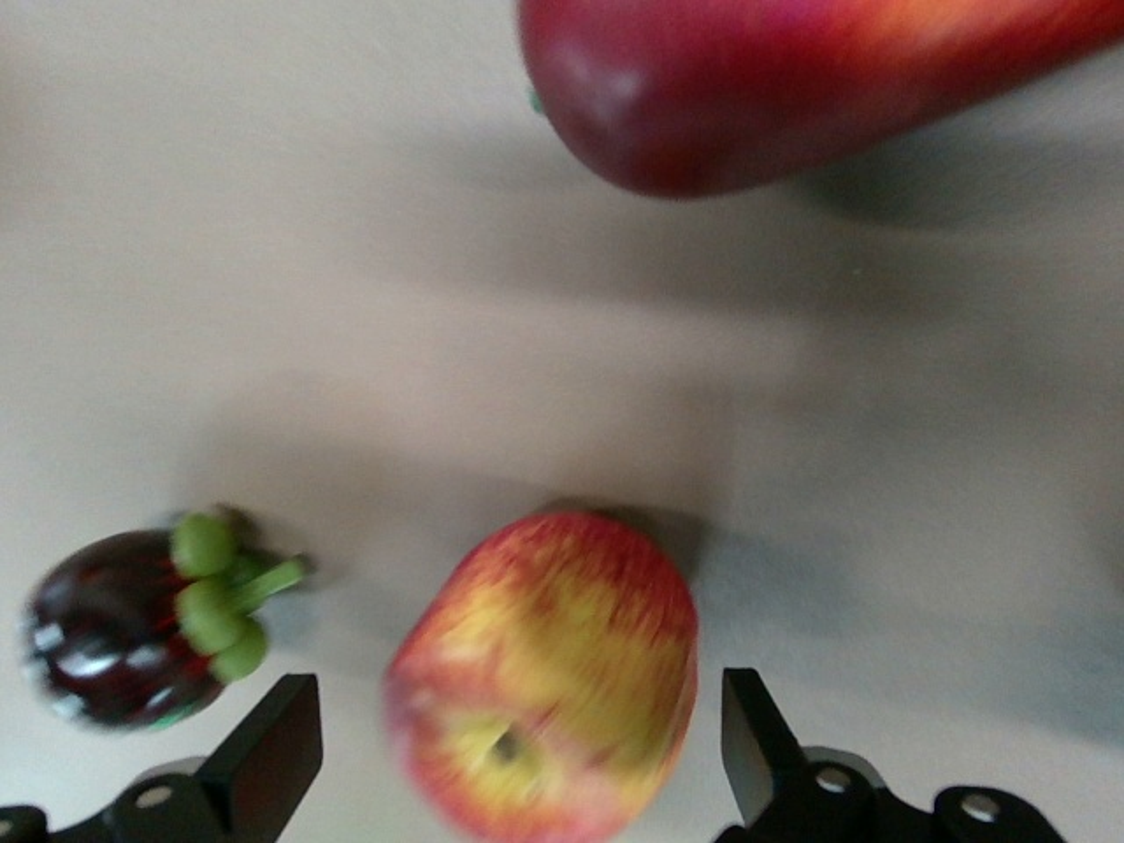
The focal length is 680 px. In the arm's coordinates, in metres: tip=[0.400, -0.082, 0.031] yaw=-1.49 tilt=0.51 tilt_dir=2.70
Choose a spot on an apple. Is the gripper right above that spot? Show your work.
Apple: pixel (540, 685)
Where the gripper would land: (524, 686)
Error right in the picture ≈ 0.010 m
Error up in the picture ≈ 0.021 m
Picture right, in the arm's axes = (cos(yaw), sin(yaw)) = (cos(-1.49), sin(-1.49)) = (0.081, -0.997)
Picture up, in the arm's axes = (-sin(yaw), cos(yaw)) = (0.997, 0.081)
Move = error right × picture right + error up × picture up = 0.010 × (0.081, -0.997) + 0.021 × (0.997, 0.081) = (0.022, -0.008) m
Target = tip + move = (0.400, -0.082) + (0.022, -0.008) = (0.422, -0.090) m
Distance to move = √(0.022² + (-0.008)²) = 0.023 m
Lined up (within 0.02 m)? 0.023 ≥ 0.02, so no
